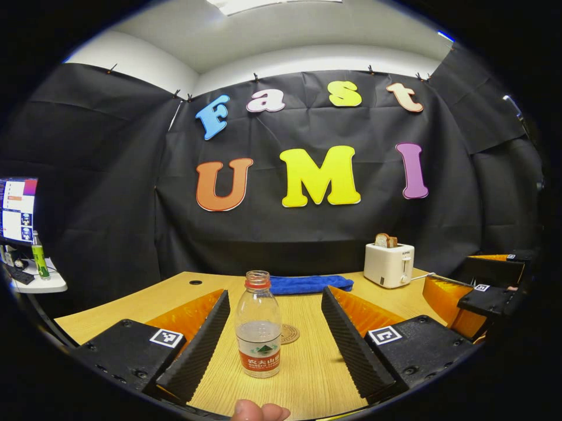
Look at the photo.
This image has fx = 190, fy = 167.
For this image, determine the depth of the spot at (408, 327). About 2.4 in.
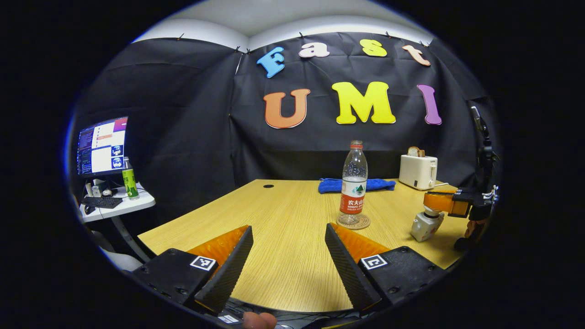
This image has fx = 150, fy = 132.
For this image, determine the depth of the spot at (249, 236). About 5.1 in.
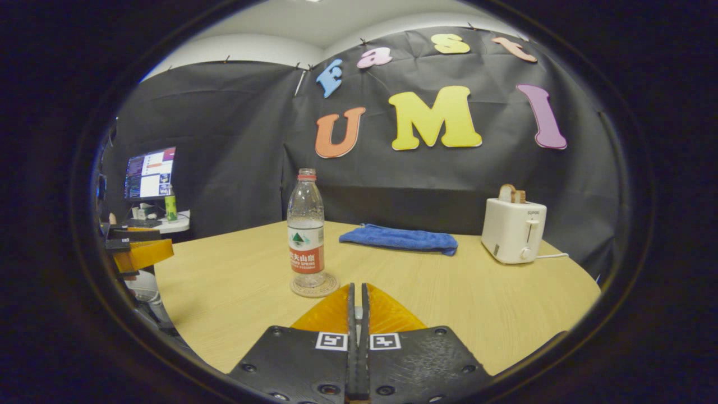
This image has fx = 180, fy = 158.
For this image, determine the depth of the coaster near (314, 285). About 11.0 in.
